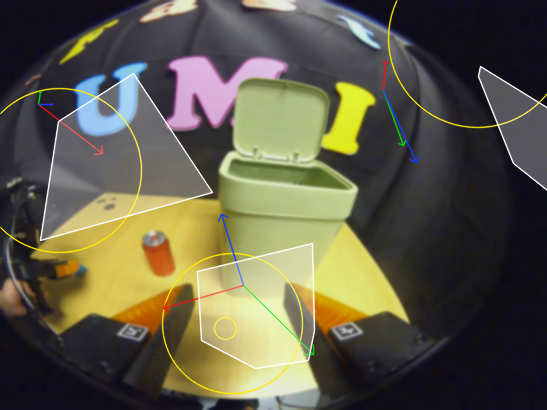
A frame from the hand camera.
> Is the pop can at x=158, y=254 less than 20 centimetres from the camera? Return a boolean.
False
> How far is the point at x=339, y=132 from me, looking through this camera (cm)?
55.8 centimetres
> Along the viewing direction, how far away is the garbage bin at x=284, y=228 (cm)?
25.3 centimetres
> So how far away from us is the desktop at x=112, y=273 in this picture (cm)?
29.1 centimetres
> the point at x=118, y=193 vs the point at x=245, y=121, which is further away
The point at x=118, y=193
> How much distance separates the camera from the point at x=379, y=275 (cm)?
46.5 centimetres
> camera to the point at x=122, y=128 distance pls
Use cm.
40.3 centimetres
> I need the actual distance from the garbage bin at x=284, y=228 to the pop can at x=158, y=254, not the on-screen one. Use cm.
26.9 centimetres
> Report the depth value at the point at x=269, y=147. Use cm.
37.7 centimetres
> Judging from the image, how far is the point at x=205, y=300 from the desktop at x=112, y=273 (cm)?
25.9 centimetres
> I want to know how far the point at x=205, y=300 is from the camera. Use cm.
32.0 centimetres
